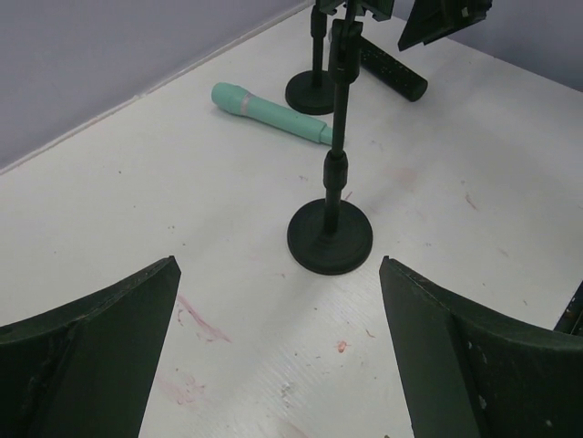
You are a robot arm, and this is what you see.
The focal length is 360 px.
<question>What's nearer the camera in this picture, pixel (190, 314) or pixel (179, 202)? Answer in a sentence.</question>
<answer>Between pixel (190, 314) and pixel (179, 202), the one closer to the camera is pixel (190, 314).</answer>
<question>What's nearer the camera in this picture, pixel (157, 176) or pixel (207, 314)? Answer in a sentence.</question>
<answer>Between pixel (157, 176) and pixel (207, 314), the one closer to the camera is pixel (207, 314).</answer>
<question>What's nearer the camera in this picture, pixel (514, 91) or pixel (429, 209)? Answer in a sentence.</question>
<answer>Between pixel (514, 91) and pixel (429, 209), the one closer to the camera is pixel (429, 209).</answer>
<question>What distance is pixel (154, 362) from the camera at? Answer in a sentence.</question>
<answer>From the viewpoint of this photo, pixel (154, 362) is 12.6 cm away.</answer>
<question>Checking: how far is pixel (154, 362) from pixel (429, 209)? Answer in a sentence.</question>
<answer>The actual distance between pixel (154, 362) and pixel (429, 209) is close to 43.6 cm.</answer>
